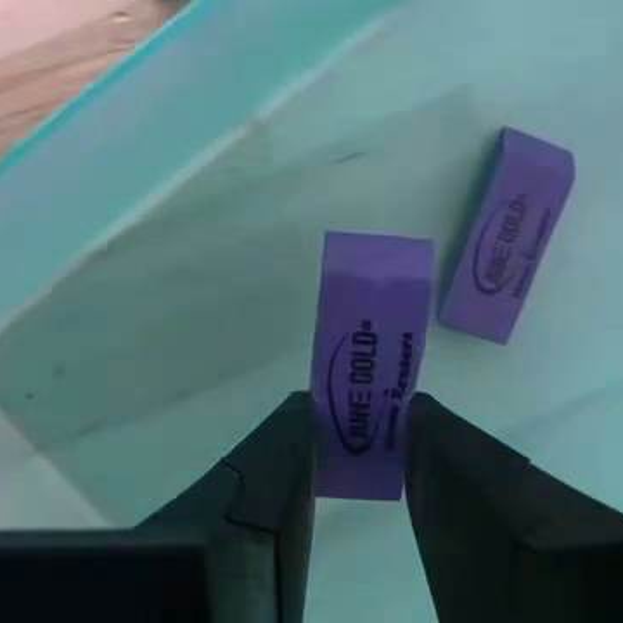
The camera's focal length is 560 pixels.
Which of the purple eraser and the translucent green tray is at the greater distance from the camera?
[A] the purple eraser [B] the translucent green tray
[B] the translucent green tray
